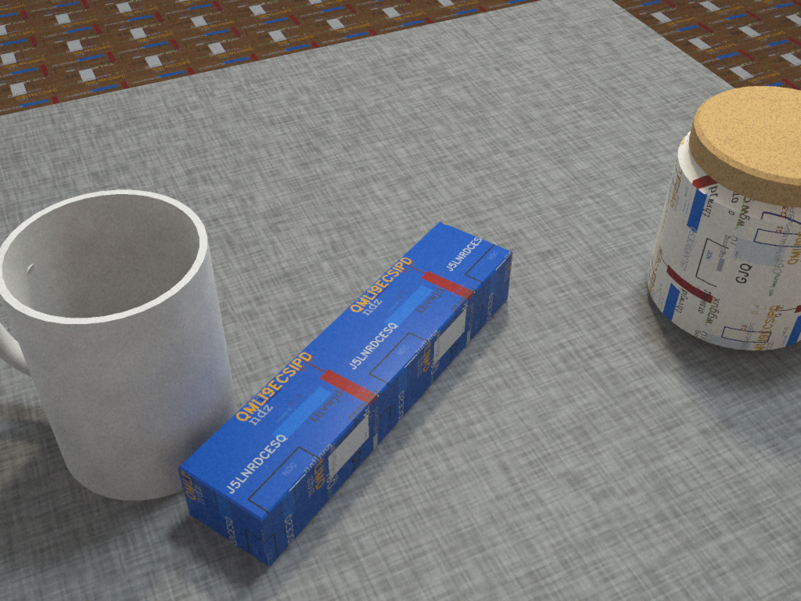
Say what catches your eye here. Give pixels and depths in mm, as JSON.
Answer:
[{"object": "box", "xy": [344, 393], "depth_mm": 398}]

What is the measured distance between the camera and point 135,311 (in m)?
0.331

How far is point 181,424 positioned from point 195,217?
0.084 metres

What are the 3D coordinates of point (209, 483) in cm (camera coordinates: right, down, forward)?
(-7.5, 7.1, 36.3)

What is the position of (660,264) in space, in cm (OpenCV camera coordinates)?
(13.1, -1.8, 46.8)

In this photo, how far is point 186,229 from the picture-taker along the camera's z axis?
380 mm

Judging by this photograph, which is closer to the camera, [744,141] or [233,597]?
[233,597]

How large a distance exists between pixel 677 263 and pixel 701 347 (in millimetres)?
47

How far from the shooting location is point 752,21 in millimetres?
2399

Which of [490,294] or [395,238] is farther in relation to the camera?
[395,238]

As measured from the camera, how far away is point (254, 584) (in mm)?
369

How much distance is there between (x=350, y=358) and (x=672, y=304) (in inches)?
6.61

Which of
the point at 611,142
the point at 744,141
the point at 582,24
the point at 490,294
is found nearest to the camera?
the point at 744,141

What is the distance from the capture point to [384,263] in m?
0.512

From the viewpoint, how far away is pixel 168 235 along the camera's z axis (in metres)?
0.391

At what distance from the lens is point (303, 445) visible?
0.377 meters

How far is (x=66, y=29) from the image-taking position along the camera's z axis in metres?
2.348

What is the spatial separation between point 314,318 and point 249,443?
0.373ft
